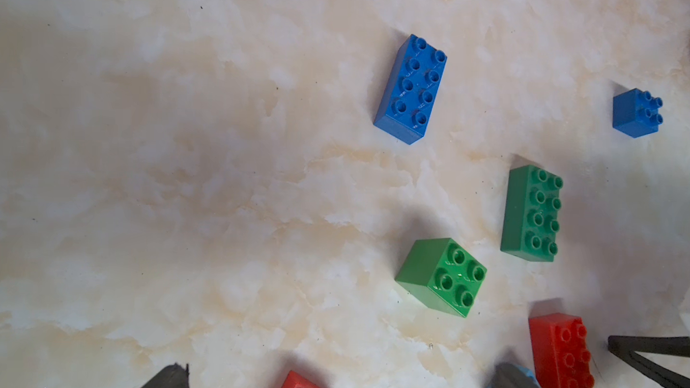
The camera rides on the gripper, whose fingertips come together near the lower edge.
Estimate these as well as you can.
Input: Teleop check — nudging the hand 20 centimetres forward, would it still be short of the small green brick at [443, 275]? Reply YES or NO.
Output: NO.
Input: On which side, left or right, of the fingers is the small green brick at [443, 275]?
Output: right
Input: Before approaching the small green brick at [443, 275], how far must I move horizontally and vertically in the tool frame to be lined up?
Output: 6.1 centimetres to the right, then 2.7 centimetres down.
